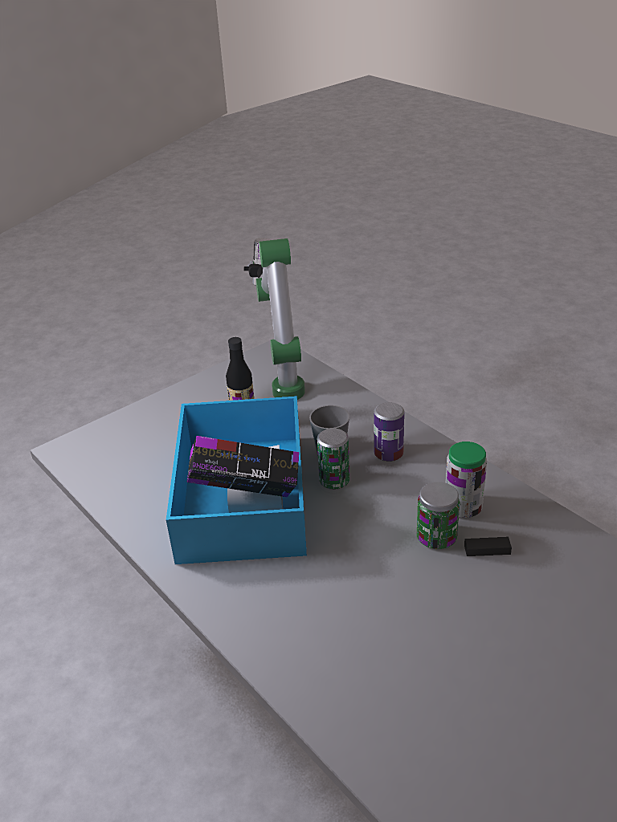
<question>Report the depth value at the jar at (438, 515). [meters]</question>
<answer>1.61</answer>
<question>Depth to the can at (389, 431), please. [meters]</question>
<answer>1.84</answer>
<question>Can you tell me which is farther away, the box at (243, 466) or the surface at (286, 361)?</question>
<answer>surface at (286, 361)</answer>
<question>Between the block at (488, 546) and the surface at (226, 325), what's closest to the camera?</question>
<answer>block at (488, 546)</answer>
<question>Find out if the surface at (185, 444) is farther than 1m from the camera</question>
<answer>Yep.</answer>
<question>camera to the surface at (365, 264) distance pls
[meters]</question>
<answer>4.39</answer>
